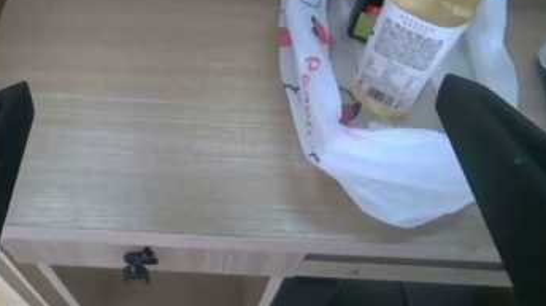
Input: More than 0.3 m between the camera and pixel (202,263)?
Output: Yes.
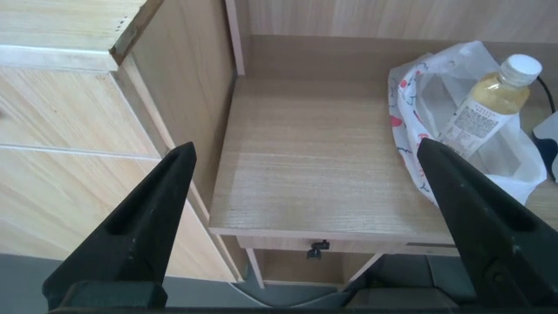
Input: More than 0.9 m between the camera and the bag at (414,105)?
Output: No.
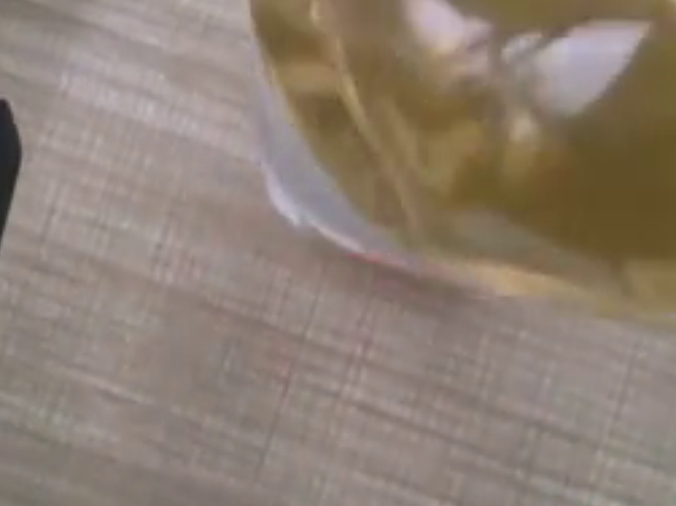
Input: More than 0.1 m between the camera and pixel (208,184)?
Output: Yes.
